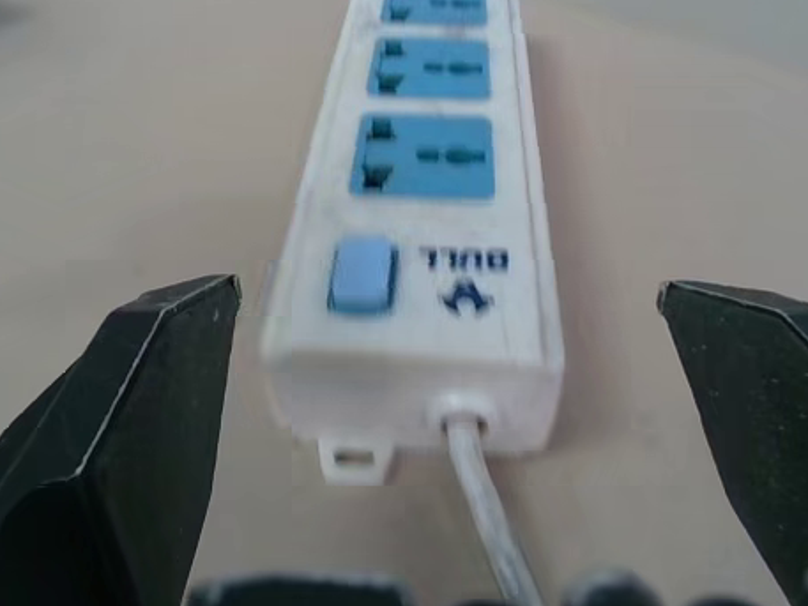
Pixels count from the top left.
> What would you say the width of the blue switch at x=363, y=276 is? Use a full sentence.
A grasp on the blue switch at x=363, y=276 requires a jaw opening of about 0.5 in.
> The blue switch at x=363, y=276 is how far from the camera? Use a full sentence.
By my estimate, the blue switch at x=363, y=276 is 5.5 in from the camera.
